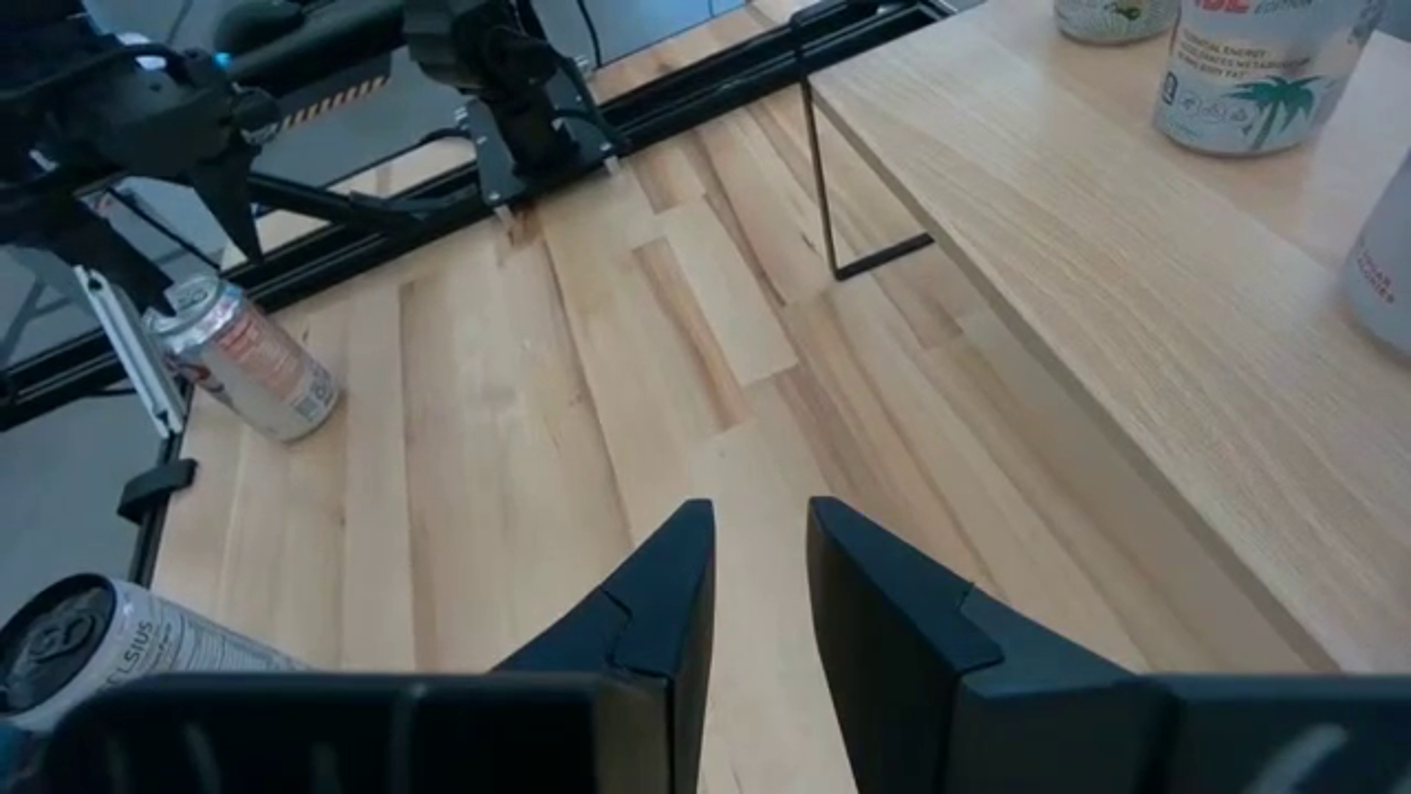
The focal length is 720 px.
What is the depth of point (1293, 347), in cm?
21.8
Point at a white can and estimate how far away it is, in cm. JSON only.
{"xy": [1266, 54], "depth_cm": 23.7}
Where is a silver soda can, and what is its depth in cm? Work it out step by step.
Location: (232, 351)
Opposite edges: (211, 394), (274, 324)
Apparent size = √((274 - 211)² + (394 - 324)²) = 94 px
Actual size ≈ 6.5 cm
Depth = focal length × actual size / apparent size = 720 × 6.5 / 94 = 49.8 cm
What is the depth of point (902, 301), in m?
0.467
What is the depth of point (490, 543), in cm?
43.8
